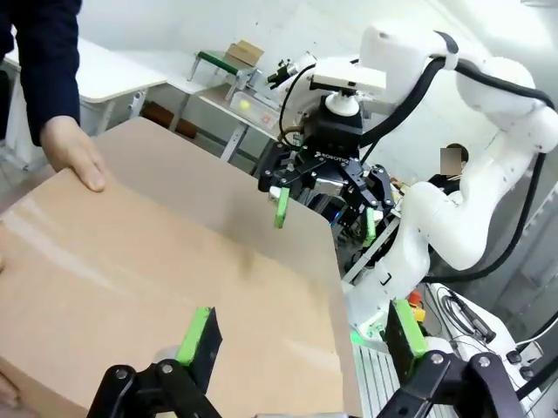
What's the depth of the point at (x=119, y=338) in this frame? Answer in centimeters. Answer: Approx. 19.6 cm.
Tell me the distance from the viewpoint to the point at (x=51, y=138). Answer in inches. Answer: Approx. 11.7 in.
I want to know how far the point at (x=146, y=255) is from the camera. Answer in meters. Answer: Approx. 0.276 m.
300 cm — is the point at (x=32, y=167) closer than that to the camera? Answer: Yes.
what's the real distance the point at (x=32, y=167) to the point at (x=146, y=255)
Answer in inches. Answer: Approx. 76.4 in.
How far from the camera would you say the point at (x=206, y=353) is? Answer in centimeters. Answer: Approx. 11.5 cm.
